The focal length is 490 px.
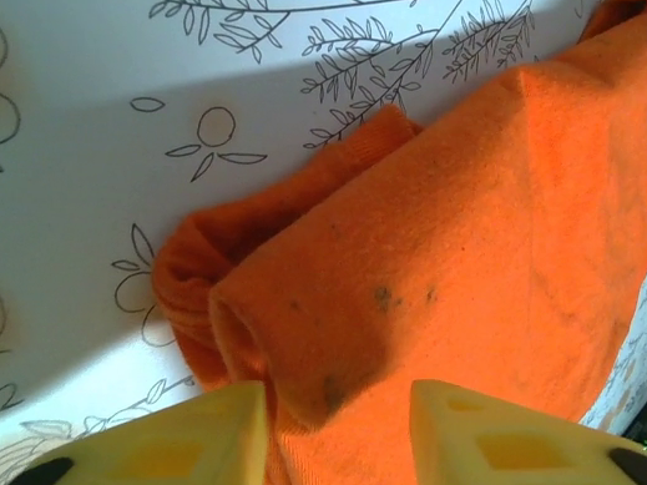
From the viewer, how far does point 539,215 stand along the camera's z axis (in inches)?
6.14

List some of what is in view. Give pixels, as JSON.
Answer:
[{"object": "shirt", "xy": [476, 248]}]

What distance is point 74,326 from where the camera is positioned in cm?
9.3

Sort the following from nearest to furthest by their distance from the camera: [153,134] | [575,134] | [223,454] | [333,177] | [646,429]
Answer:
1. [223,454]
2. [153,134]
3. [333,177]
4. [575,134]
5. [646,429]

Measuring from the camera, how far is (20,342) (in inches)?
3.44

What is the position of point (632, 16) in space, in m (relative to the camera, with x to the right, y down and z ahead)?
(0.122, -0.089, 0.184)

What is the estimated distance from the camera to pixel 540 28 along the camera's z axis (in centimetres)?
16.1

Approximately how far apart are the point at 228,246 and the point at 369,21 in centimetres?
6.3

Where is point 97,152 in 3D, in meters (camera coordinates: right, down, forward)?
(-0.040, -0.016, 0.085)

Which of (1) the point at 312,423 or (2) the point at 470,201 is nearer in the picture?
(1) the point at 312,423

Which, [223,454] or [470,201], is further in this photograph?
[470,201]

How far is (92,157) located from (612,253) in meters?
0.223

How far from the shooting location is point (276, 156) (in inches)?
4.30

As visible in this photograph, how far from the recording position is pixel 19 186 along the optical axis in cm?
7.9

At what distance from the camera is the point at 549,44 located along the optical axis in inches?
6.59

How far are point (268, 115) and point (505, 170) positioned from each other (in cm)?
6.6

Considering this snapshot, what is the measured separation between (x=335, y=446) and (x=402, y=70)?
94 mm

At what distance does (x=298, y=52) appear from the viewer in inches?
4.10
